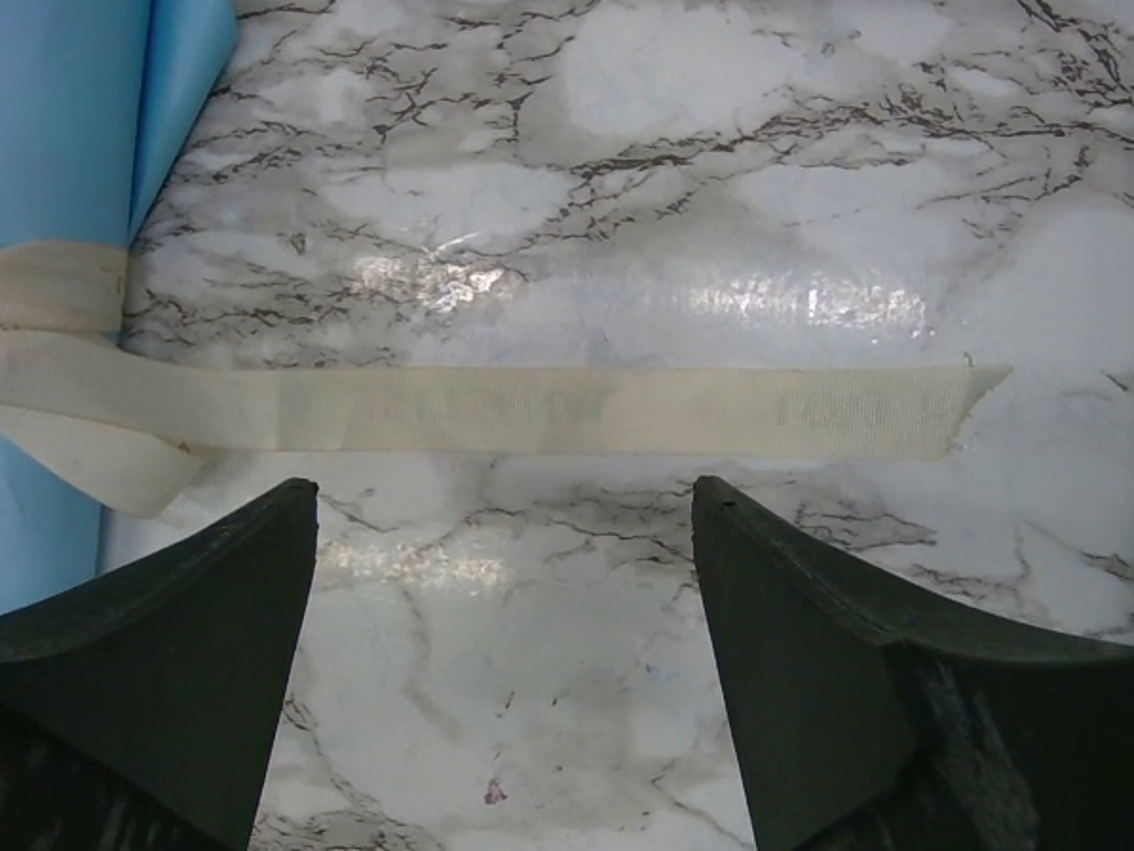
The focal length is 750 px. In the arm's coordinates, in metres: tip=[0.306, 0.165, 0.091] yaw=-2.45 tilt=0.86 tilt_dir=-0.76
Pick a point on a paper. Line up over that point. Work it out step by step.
Paper: pixel (46, 54)
Where the gripper would land: (547, 460)
Offset right in the picture ~ -0.124 m
Offset up in the picture ~ 0.110 m
Picture right, in the arm's axes = (cos(yaw), sin(yaw)) = (cos(-2.45), sin(-2.45)) = (-0.770, -0.638)
Picture up, in the arm's axes = (-sin(yaw), cos(yaw)) = (0.638, -0.770)
Move = offset right * picture right + offset up * picture up = -0.124 * (-0.770, -0.638) + 0.110 * (0.638, -0.770) = (0.166, -0.006) m
Target = tip + move = (0.306, 0.165) + (0.166, -0.006) = (0.472, 0.159) m
Length of the move = sqrt(0.166**2 + (-0.006)**2) = 0.166 m
Lined up to begin with (within 0.02 m)? 0.166 >= 0.02, so no
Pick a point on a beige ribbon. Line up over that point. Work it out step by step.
Beige ribbon: pixel (128, 424)
Where the gripper would land: (547, 460)
Offset right in the picture ~ -0.113 m
Offset up in the picture ~ 0.013 m
Picture right, in the arm's axes = (cos(yaw), sin(yaw)) = (cos(-2.45), sin(-2.45)) = (-0.770, -0.638)
Picture up, in the arm's axes = (-sin(yaw), cos(yaw)) = (0.638, -0.770)
Move = offset right * picture right + offset up * picture up = -0.113 * (-0.770, -0.638) + 0.013 * (0.638, -0.770) = (0.095, 0.062) m
Target = tip + move = (0.306, 0.165) + (0.095, 0.062) = (0.401, 0.227) m
Length of the move = sqrt(0.095**2 + 0.062**2) = 0.113 m
Lined up to begin with (within 0.02 m)? 0.113 >= 0.02, so no
